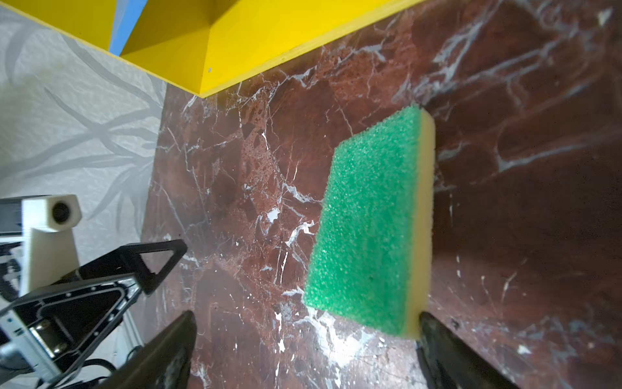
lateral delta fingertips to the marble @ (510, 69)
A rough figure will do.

12 cm to the right

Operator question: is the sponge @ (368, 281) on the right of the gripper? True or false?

true

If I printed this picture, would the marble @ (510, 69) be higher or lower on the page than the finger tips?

higher

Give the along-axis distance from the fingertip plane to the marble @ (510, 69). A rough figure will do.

8 cm

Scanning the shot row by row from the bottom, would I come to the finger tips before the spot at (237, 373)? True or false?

false

